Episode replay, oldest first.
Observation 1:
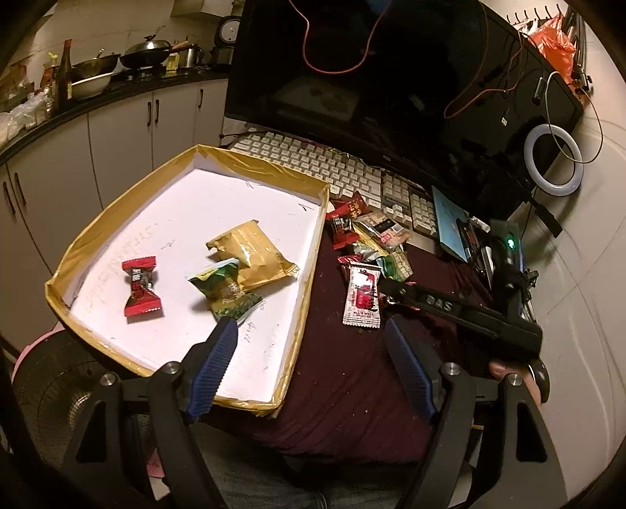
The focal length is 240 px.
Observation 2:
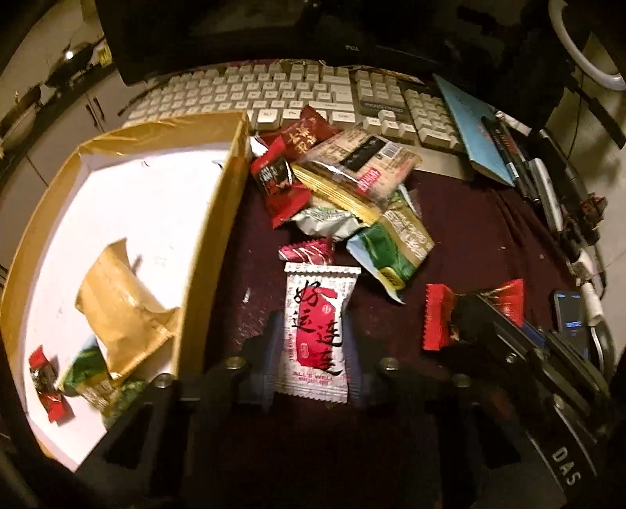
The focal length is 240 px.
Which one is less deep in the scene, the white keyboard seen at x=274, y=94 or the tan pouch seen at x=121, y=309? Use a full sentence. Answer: Of the white keyboard seen at x=274, y=94 and the tan pouch seen at x=121, y=309, the camera is closer to the tan pouch.
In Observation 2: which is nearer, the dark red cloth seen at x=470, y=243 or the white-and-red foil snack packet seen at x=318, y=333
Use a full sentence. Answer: Weighing the dark red cloth seen at x=470, y=243 against the white-and-red foil snack packet seen at x=318, y=333 for camera distance, the nearer is the white-and-red foil snack packet.
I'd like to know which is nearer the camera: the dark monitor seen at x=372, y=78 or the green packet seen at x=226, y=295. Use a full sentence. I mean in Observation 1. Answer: Between the dark monitor seen at x=372, y=78 and the green packet seen at x=226, y=295, the one more in the foreground is the green packet.
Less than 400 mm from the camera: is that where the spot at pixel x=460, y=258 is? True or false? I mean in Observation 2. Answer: True.
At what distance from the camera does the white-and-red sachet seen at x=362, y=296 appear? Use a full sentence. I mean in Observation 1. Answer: Seen from the camera, the white-and-red sachet seen at x=362, y=296 lies at a depth of 248 mm.
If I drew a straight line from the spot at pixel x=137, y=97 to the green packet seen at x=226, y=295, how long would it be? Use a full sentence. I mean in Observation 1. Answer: The distance separating the spot at pixel x=137, y=97 and the green packet seen at x=226, y=295 is roughly 1090 mm.
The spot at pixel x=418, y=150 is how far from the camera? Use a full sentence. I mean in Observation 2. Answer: The spot at pixel x=418, y=150 has a depth from the camera of 212 mm.
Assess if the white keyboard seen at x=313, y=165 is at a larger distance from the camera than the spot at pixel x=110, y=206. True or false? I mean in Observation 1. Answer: True.
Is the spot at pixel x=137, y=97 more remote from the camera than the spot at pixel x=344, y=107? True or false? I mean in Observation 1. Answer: True.
